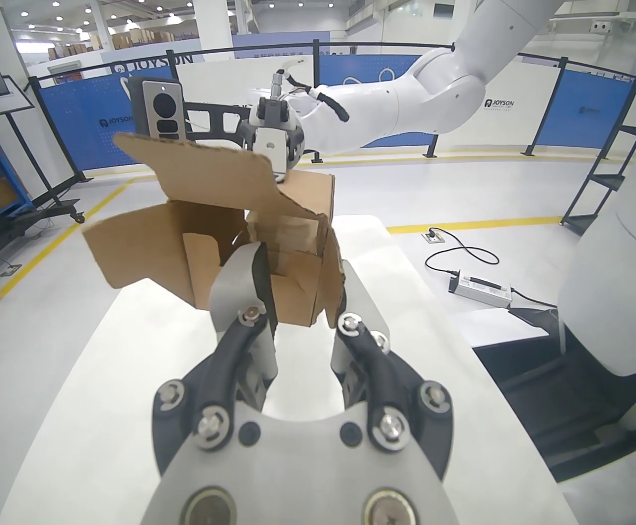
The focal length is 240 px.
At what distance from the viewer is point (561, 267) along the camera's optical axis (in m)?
1.356

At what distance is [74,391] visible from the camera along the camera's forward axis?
29.9 cm

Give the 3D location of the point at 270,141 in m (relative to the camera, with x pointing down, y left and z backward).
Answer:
(-0.081, 0.022, -0.153)

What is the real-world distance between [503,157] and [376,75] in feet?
6.355

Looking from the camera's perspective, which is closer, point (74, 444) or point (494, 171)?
point (74, 444)

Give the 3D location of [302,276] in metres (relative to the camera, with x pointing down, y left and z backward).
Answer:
(0.005, 0.001, -0.136)

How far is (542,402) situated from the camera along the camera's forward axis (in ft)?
1.706

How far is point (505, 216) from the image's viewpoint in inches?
71.93

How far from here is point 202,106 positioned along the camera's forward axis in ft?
0.735

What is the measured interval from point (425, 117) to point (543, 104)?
3972 millimetres

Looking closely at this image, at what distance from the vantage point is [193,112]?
23.2 centimetres

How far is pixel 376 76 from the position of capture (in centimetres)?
245.5

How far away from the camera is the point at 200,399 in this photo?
0.062m

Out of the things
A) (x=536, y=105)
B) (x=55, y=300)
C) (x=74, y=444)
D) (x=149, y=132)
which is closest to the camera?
(x=149, y=132)

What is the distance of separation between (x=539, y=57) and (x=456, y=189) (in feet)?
6.795

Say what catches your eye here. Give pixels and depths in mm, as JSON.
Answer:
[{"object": "grey power adapter", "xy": [480, 291], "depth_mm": 1154}]

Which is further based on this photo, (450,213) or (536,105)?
(536,105)

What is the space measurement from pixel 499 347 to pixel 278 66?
2.933 meters
